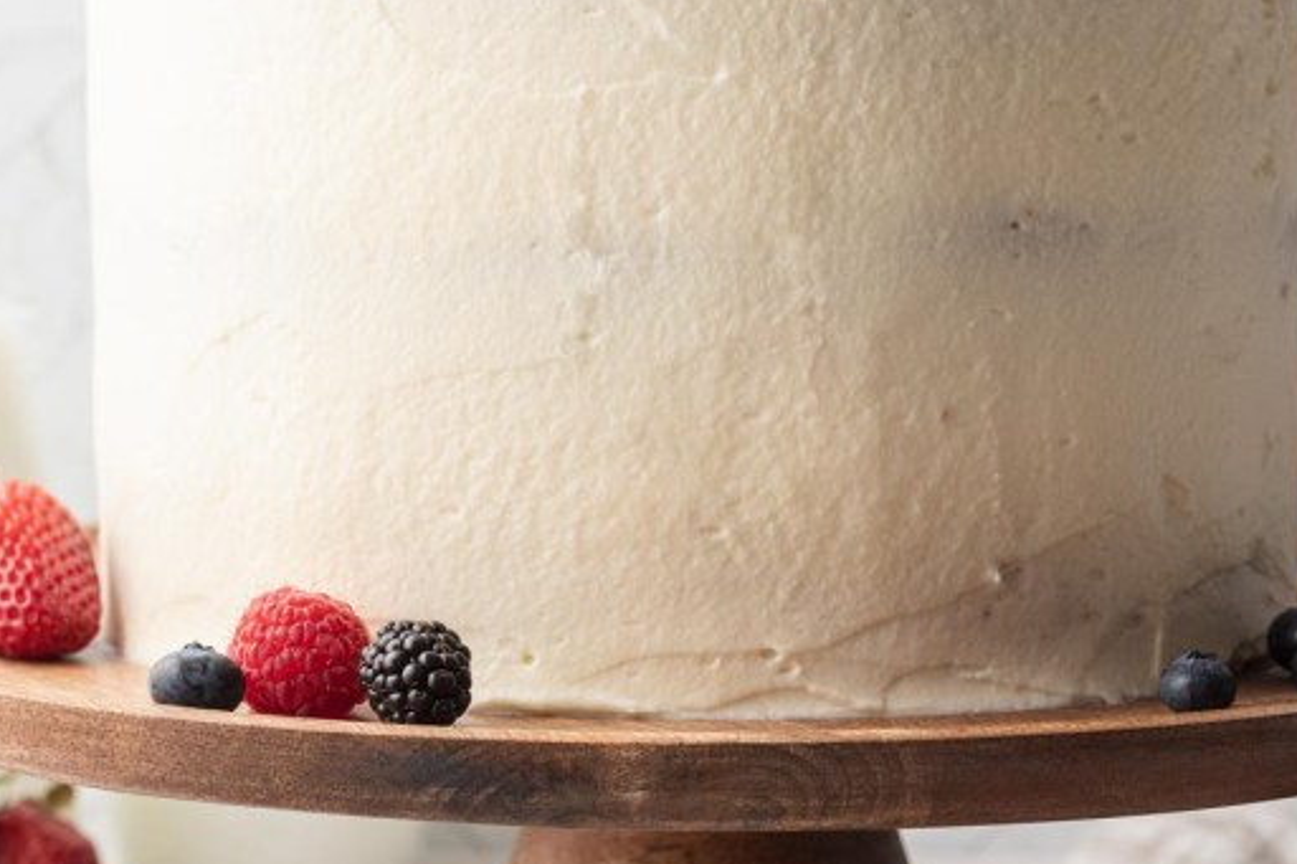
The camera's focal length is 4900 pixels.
What is the distance between the camera and the cake at pixel [708, 257] (centimeters)? Round it. Number only.
=> 71
